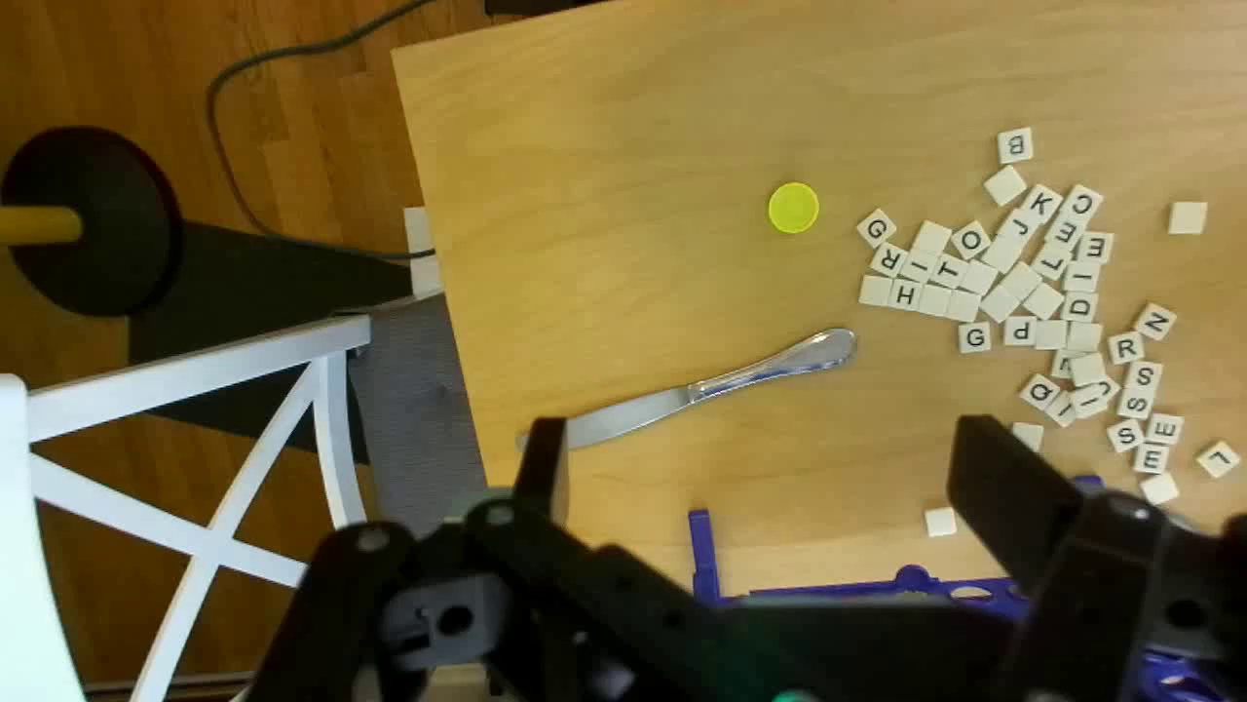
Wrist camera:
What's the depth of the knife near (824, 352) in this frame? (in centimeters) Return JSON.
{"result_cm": 48.0}

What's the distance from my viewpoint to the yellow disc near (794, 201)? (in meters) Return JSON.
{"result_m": 0.462}

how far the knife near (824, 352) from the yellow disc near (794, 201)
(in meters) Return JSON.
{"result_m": 0.102}

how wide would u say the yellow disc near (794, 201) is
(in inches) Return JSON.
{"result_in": 1.3}

